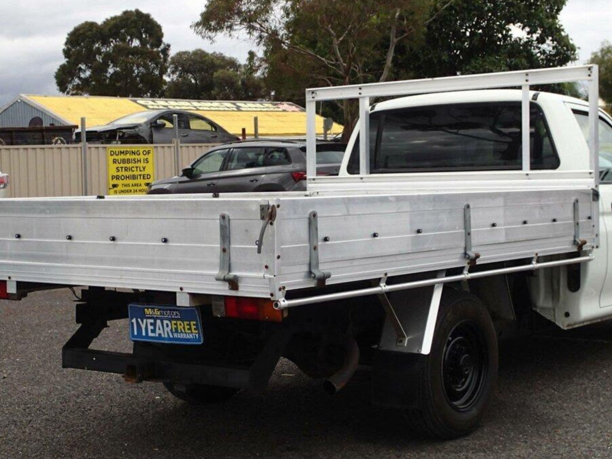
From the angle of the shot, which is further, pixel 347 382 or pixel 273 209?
pixel 347 382

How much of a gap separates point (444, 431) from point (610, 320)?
4.29 m

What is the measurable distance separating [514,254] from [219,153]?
11498mm

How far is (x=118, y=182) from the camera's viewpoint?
1884cm

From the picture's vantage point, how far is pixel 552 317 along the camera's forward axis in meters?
5.87

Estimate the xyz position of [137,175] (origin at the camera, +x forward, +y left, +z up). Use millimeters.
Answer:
(19278, 3403, 1090)

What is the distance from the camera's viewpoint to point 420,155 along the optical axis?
6.52 metres

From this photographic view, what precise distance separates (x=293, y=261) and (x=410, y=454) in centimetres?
142

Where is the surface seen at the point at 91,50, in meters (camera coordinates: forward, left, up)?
(59.35, 13.34, 11.14)

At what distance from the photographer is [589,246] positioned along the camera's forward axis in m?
5.76

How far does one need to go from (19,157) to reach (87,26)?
44.4m

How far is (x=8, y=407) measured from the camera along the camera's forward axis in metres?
5.82

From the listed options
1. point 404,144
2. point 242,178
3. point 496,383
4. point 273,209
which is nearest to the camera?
point 273,209

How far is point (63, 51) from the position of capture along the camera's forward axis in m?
60.1

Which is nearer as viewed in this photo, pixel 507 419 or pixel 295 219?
pixel 295 219

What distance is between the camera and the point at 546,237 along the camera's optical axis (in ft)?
17.5

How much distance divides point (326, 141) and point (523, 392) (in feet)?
25.7

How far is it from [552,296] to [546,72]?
4.62ft

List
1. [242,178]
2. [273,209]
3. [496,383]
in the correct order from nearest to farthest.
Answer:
[273,209] → [496,383] → [242,178]

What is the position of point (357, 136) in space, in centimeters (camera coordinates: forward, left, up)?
(690, -38, 68)

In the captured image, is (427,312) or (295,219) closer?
(295,219)

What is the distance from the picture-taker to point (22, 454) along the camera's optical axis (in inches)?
193

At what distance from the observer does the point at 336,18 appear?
24.0 meters
